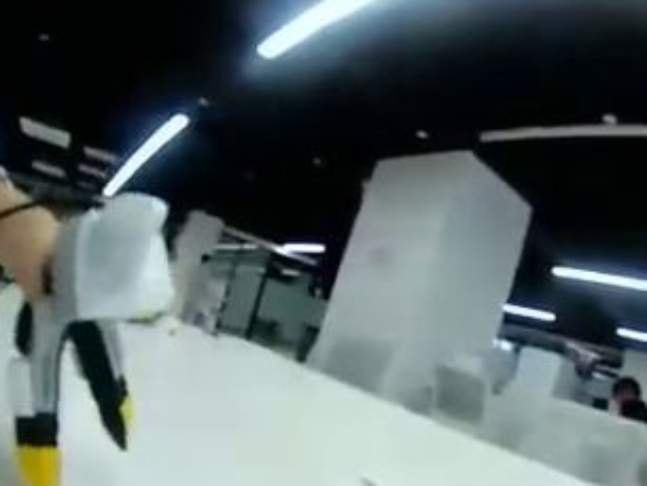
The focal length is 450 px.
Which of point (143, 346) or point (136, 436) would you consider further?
point (143, 346)

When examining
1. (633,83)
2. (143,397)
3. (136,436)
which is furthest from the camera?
(633,83)

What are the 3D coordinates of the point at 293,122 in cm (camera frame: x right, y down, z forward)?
(-28.3, -104.1, 372.4)

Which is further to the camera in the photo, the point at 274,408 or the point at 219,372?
the point at 219,372

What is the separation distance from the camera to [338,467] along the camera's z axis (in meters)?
0.458

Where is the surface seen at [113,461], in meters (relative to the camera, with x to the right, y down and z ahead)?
(-0.191, 0.169, 0.320)

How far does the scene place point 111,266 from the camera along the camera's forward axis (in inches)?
7.89

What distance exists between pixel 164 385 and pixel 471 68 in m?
2.570

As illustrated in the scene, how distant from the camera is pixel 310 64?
299.2 centimetres

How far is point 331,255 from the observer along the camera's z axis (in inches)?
183.82

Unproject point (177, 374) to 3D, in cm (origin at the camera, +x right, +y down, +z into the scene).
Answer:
(-25.7, 20.8, 71.2)

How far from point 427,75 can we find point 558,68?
0.840 meters

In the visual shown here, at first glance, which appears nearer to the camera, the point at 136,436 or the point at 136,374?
the point at 136,436

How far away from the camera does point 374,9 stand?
235.2cm

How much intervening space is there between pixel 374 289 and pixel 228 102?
2.040m

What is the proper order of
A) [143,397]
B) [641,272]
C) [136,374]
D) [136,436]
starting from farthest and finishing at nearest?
[641,272]
[136,374]
[143,397]
[136,436]

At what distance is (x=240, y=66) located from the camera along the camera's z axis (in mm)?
3204

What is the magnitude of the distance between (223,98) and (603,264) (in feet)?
12.690

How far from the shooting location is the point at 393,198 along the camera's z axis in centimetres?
355.9

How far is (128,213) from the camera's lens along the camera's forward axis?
205mm

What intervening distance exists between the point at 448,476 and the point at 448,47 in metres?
2.513

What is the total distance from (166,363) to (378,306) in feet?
8.284

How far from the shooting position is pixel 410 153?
3.663 metres
